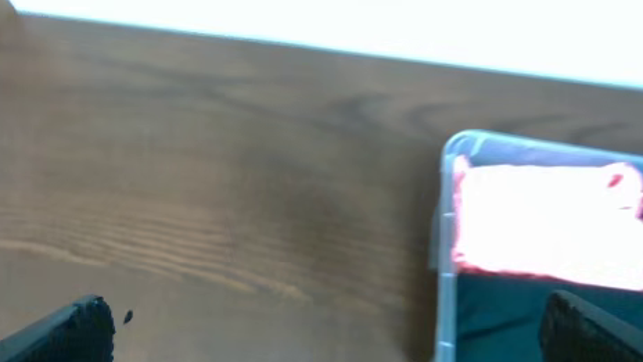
(1) Looking at this photo, what's the depth of pixel (327, 204)?
Solution: Maybe 52.5cm.
(2) Measure how much further back pixel (130, 125) is relative to pixel (536, 347).
Solution: The gap is 48.4cm.
(3) Pixel (409, 83) vs pixel (413, 351): is the first one nearer the camera? True or false?
Solution: false
(4) How far does pixel (399, 258) lie from the point of view of this shot?
Solution: 49.6cm, roughly.
(5) From where this photo was taken, how far away is pixel (602, 50)?
Solution: I'd estimate 56.8cm.
